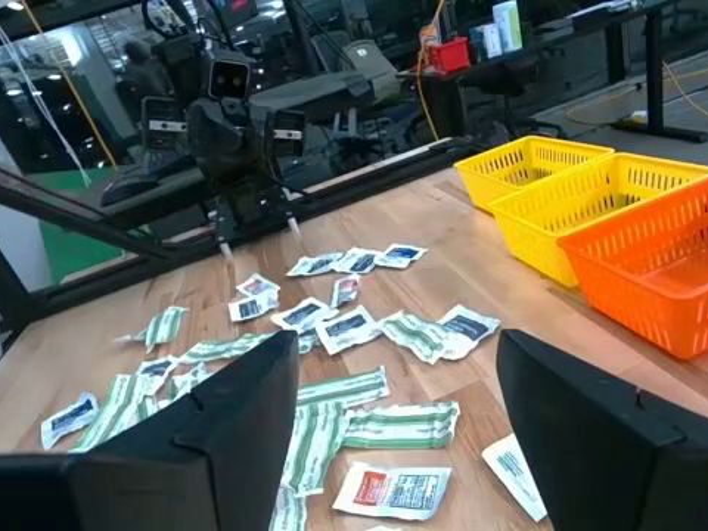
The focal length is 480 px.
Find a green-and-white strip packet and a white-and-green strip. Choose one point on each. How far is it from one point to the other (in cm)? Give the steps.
Green-and-white strip packet: at (398, 427), depth ≈ 31.5 cm
White-and-green strip: at (356, 390), depth ≈ 36.0 cm
Difference in the image plane ≈ 3.2 cm
Depth difference = 36.0 − 31.5 = 4.5 cm
Straight-line distance = √(difference in the image plane² + depth difference²) = √(3.2² + 4.5²) = 5.5 cm
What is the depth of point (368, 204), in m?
0.731
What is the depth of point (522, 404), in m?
0.092
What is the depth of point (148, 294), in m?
0.659
